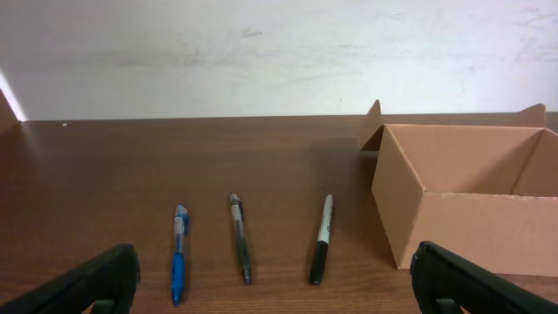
(1) If this photo were rotated a quarter turn clockwise, which part would the blue pen seen at (180, 217) end up in, bottom or top?
Solution: top
(2) Scanning the camera image from right to left, does the dark pen seen at (237, 209) show up earlier than the gripper?
Solution: no
